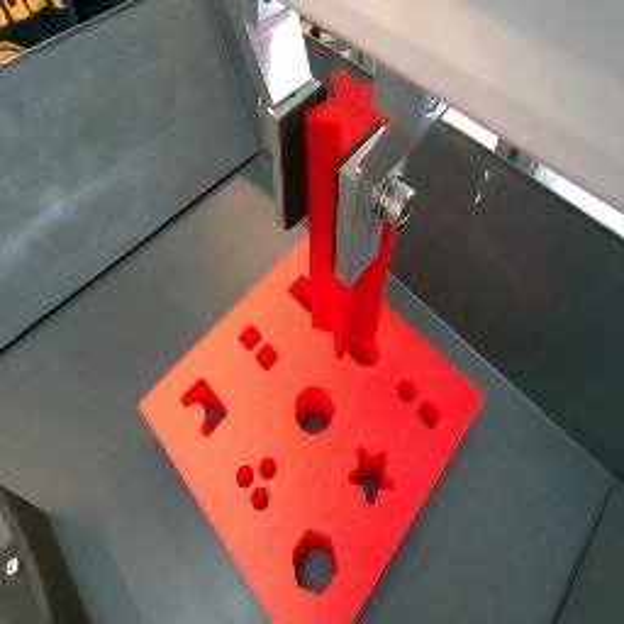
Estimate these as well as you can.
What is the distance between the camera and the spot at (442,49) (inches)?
It's roughly 2.6 in from the lens.
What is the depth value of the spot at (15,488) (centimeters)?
That's 37.1 cm.
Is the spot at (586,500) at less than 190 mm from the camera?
no
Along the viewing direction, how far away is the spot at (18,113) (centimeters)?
43.8 cm or so.
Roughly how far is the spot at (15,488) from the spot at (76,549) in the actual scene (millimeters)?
Looks like 86 mm.
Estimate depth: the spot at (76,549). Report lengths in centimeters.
34.6 cm.
